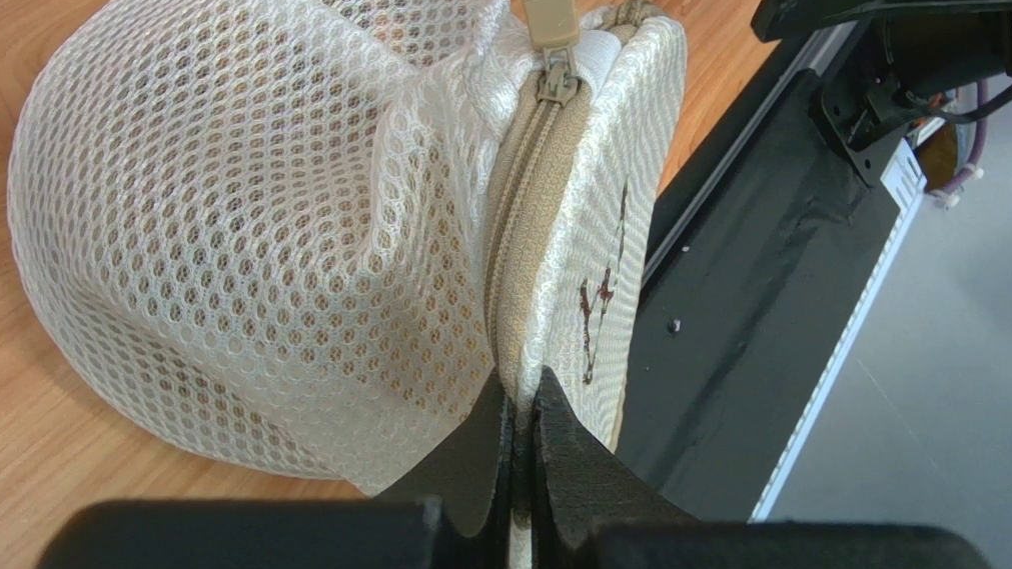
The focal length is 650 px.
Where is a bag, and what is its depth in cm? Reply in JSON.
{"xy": [333, 178], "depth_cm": 14.3}
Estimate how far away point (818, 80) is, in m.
0.38
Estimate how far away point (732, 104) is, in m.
0.35
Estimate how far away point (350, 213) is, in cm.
13.7
